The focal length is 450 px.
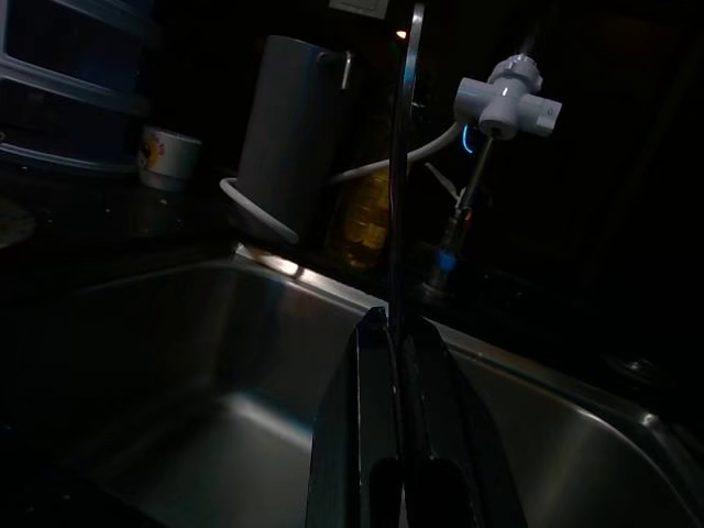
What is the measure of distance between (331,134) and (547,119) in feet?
0.889

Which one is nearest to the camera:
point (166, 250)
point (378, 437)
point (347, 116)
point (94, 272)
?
point (378, 437)

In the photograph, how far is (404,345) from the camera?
0.087m

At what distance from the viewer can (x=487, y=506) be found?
0.212 feet

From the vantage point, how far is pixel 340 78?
20.04 inches

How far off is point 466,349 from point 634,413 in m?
0.175

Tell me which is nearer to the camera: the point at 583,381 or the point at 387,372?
the point at 387,372

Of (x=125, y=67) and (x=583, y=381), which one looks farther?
(x=125, y=67)

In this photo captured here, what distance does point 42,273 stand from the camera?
0.327 metres

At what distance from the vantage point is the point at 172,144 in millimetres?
620

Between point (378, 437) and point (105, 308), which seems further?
point (105, 308)

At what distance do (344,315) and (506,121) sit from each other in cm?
26.5

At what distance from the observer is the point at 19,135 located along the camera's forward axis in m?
0.537

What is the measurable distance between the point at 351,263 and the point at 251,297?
0.136m

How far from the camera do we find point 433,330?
9.1cm

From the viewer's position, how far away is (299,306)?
51.8 cm

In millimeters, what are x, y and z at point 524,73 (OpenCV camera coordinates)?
(134, -142, 339)

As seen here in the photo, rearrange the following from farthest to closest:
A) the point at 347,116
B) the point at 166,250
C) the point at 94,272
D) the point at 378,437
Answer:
the point at 347,116 > the point at 166,250 > the point at 94,272 > the point at 378,437

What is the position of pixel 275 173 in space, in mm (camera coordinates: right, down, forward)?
(-90, -101, 532)

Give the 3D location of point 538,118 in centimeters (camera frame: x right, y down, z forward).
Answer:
(14.5, -10.7, 34.1)

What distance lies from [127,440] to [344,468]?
0.469 metres

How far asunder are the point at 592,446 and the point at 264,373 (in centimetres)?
35.9

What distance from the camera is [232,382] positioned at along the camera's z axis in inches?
21.39
